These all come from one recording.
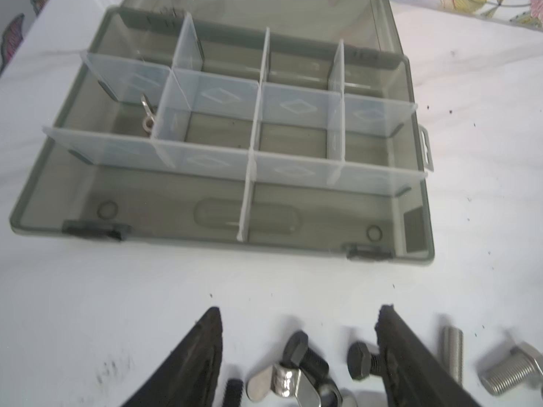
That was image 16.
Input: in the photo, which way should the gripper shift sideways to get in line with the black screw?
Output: right
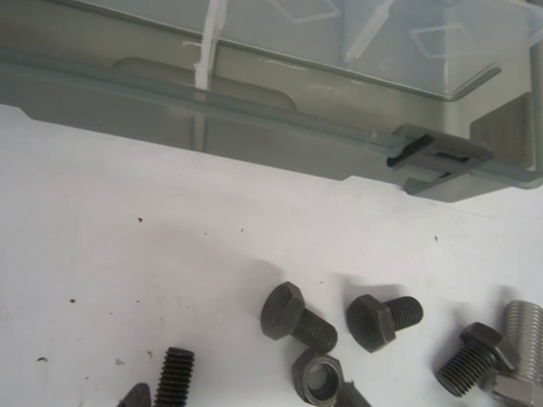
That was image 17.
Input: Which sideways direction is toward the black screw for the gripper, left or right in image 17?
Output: left
